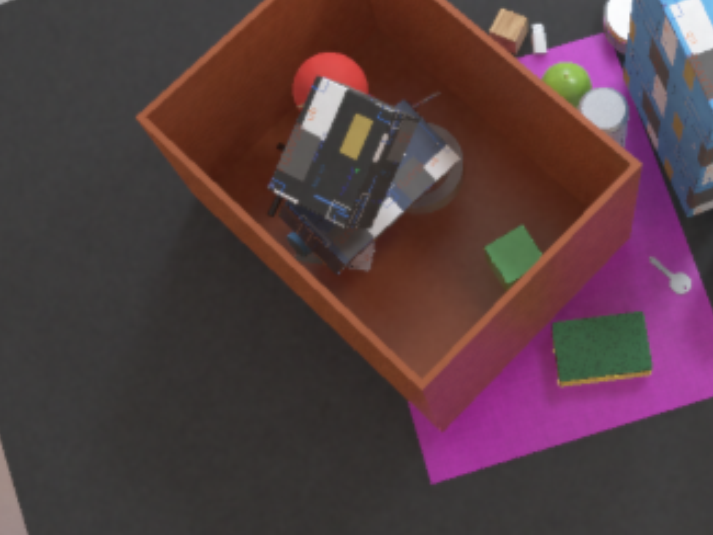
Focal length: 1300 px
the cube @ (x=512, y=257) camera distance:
1.38 m.
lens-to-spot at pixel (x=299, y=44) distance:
1.43 m.
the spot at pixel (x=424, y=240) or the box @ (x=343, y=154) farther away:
The spot at pixel (x=424, y=240).
